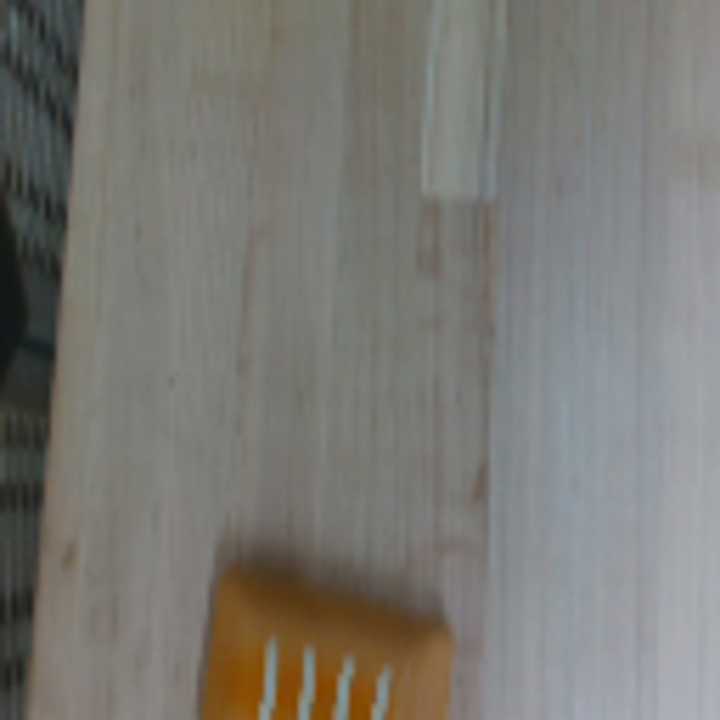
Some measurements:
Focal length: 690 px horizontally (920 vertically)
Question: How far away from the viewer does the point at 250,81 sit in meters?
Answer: 0.310

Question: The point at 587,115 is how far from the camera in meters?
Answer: 0.290

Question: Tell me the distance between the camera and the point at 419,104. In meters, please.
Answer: 0.301

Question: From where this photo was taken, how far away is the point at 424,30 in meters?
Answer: 0.303

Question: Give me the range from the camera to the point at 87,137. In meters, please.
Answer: 0.322

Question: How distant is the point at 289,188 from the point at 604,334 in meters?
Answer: 0.140

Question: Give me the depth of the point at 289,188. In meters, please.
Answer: 0.300

